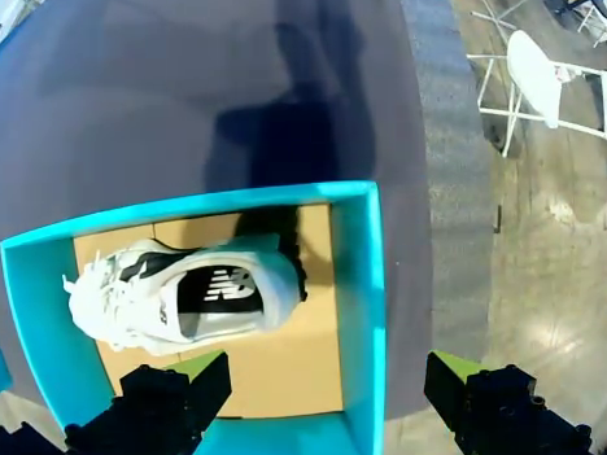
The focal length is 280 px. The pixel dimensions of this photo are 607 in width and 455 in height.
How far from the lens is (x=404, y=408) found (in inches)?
13.00

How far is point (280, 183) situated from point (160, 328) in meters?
0.195

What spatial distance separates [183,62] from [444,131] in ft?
1.171

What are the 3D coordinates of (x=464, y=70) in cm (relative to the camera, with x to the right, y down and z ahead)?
(23.8, -25.1, 31.9)

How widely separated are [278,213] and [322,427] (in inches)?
10.90

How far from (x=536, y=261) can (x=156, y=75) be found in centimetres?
184.0

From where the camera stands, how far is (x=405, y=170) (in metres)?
0.315

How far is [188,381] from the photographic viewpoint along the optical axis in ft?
0.231

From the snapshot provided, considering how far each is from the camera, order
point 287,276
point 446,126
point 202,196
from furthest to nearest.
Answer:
point 446,126 → point 287,276 → point 202,196

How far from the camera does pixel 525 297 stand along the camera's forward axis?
46.78 inches

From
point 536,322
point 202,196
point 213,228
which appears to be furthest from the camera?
point 536,322

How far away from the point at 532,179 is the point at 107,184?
1.786 meters

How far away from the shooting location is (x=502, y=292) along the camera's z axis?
3.836ft

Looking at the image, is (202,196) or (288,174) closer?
(202,196)

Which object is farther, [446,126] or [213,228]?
[446,126]

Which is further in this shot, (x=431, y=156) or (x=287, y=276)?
(x=431, y=156)

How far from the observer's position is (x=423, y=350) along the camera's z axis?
32.9cm

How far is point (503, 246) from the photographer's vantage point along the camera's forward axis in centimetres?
115.3

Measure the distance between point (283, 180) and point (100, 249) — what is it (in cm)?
25.5

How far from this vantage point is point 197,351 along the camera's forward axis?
0.300 meters

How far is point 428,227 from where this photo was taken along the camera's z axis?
321 mm

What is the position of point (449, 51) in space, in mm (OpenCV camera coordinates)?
(213, -280, 315)

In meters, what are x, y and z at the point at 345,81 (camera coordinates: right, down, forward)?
(0.048, -0.184, 0.305)
